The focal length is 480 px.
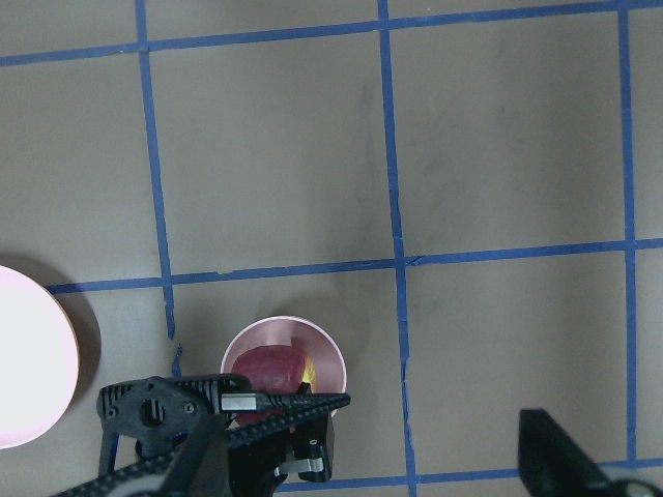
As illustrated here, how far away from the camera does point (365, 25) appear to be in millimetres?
477

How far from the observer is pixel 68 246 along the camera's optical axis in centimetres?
50.1

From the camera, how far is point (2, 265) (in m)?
0.50

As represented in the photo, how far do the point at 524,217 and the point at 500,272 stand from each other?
6.1cm

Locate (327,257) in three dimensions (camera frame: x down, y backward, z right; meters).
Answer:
(0.007, -0.497, -0.005)

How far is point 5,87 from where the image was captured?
1.605ft

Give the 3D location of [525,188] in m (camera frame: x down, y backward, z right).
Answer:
(-0.062, -0.486, 0.195)

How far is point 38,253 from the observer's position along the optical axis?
1.647ft

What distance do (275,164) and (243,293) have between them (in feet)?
0.45

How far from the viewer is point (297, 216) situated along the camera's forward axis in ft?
1.62

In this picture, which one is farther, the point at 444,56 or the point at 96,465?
the point at 96,465

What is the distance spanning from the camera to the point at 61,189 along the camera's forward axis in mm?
497

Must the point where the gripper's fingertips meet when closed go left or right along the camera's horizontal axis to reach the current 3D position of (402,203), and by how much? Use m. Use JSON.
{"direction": "right", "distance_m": 0.059}

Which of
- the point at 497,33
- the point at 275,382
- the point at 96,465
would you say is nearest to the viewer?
the point at 275,382

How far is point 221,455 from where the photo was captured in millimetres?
140

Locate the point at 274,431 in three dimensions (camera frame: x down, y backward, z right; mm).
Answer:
(117, -310, -38)

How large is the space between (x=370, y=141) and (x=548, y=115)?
0.18 metres

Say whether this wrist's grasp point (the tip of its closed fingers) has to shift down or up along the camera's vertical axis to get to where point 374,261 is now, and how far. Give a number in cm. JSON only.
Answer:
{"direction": "up", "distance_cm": 4.6}

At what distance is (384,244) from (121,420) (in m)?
0.30

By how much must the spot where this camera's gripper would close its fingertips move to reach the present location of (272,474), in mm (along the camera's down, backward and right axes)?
(84, -142, -50)

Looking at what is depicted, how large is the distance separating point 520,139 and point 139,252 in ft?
1.33

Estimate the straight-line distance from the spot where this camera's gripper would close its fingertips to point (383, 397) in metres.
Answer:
0.36

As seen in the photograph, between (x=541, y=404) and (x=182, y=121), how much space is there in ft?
1.55

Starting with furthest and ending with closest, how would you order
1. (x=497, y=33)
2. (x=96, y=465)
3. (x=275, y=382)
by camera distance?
(x=96, y=465) → (x=497, y=33) → (x=275, y=382)

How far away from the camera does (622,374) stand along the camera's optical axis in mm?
499

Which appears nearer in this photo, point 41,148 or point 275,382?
point 275,382

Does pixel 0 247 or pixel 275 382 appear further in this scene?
pixel 0 247
